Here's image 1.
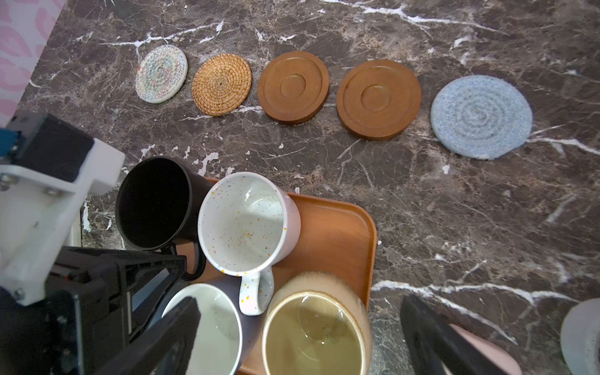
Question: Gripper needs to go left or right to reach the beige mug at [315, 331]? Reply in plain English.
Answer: Right, no doubt.

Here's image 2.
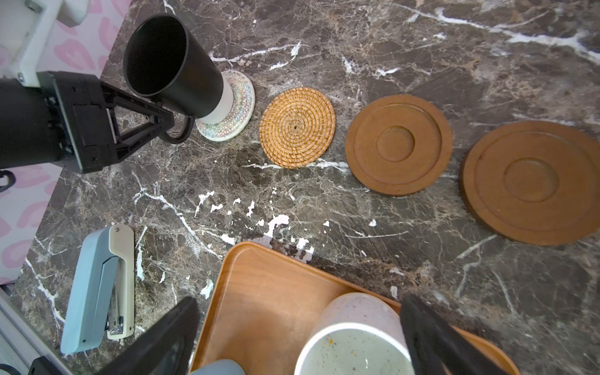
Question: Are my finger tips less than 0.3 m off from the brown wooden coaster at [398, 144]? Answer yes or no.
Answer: yes

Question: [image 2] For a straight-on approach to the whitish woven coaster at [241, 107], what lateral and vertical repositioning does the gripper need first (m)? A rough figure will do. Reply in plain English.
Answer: That's 0.08 m left and 0.05 m up.

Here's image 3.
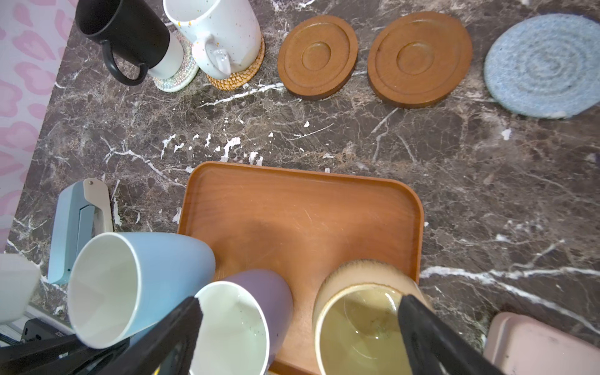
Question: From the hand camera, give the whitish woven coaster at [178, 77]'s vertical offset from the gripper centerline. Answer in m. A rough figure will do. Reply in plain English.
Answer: About 0.08 m up.

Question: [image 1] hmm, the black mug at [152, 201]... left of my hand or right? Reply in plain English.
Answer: Left, that's it.

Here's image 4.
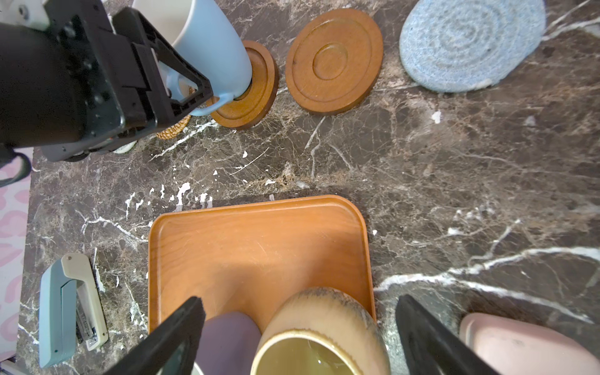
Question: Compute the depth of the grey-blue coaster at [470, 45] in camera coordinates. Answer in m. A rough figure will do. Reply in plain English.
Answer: It's roughly 0.19 m from the lens.

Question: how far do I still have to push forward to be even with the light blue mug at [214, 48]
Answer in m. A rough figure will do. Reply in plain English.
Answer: Roughly 0.17 m ahead of the tips.

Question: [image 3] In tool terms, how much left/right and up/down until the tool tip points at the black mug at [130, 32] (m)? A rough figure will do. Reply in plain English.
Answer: It needs 0.22 m left and 0.13 m up.

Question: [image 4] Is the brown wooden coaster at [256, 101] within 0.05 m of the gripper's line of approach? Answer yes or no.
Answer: no

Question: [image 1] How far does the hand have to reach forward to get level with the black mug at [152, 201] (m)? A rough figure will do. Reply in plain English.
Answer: 0.16 m forward.

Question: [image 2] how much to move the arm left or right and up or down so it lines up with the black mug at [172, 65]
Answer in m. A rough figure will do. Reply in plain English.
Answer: Adjust 0.16 m left and 0.10 m up.

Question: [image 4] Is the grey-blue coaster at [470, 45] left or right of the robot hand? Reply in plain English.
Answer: The answer is right.

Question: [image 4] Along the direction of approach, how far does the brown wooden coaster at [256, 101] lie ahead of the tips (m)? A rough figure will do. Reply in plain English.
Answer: Around 0.22 m forward.

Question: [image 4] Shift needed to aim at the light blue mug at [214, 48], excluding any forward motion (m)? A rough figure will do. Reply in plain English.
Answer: Slide 0.08 m left and 0.11 m up.

